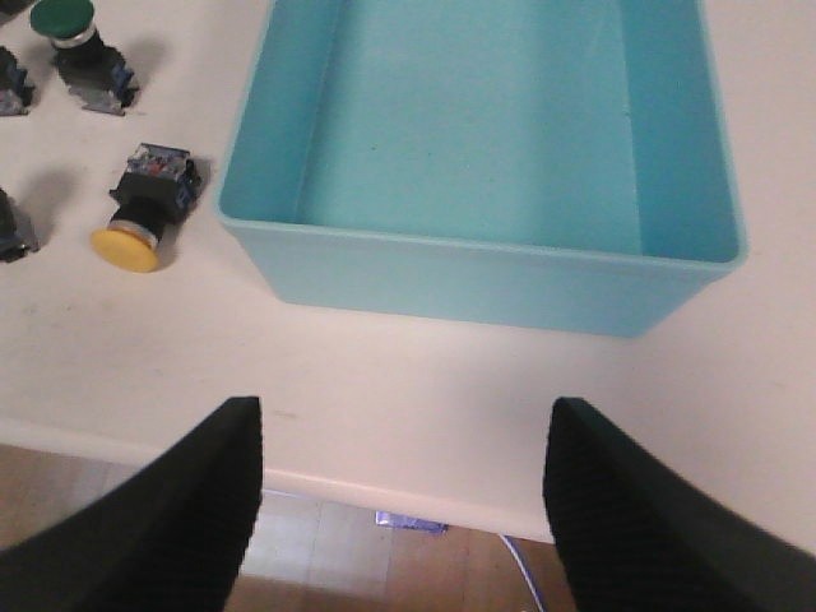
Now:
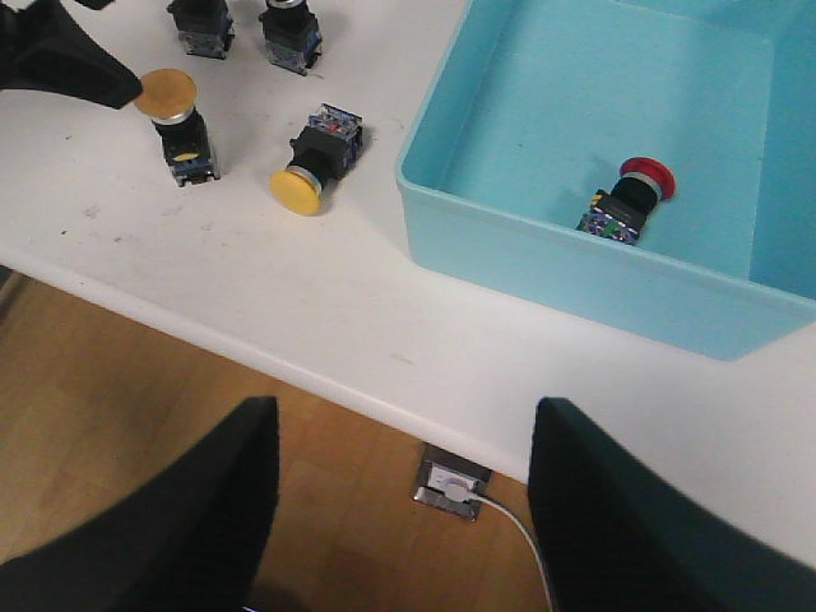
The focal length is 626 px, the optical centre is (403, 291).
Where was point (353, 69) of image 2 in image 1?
[179, 97]
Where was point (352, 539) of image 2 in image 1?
[323, 583]
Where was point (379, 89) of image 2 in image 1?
[211, 115]
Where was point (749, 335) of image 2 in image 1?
[646, 310]
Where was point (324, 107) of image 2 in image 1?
[144, 147]
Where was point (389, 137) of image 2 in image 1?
hidden
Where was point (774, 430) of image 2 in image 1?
[697, 401]
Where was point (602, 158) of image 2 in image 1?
[465, 147]
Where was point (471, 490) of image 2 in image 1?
hidden
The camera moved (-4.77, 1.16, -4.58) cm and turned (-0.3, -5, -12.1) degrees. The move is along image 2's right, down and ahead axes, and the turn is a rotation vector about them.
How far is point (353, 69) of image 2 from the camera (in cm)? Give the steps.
Same point in image 1: (179, 97)
Lens distortion: small
With the camera's turn undone = (179, 97) rotated by (0.3, 5, 12.1) degrees = (283, 62)
Disparity in x = 283 - 353 = -70 px
Pixels from centre = 283 - 403 = -120 px
Depth = (focal length · move right - pixels from centre · move ahead) / disparity = (626 · (-4.77) - (-120) · (-4.58)) / (-70) = (-2986.02 - 549.6) / (-70) = -3535.62 / (-70) = 50.5 cm
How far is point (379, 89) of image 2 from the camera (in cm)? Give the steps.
Same point in image 1: (211, 115)
Lens distortion: small
With the camera's turn undone = (211, 115) rotated by (0.3, 5, 12.1) degrees = (309, 85)
Disparity in x = 309 - 379 = -70 px
Pixels from centre = 309 - 403 = -94 px
Depth = (focal length · move right - pixels from centre · move ahead) / disparity = (626 · (-4.77) - (-94) · (-4.58)) / (-70) = (-2986.02 - 430.52) / (-70) = -3416.54 / (-70) = 48.8 cm
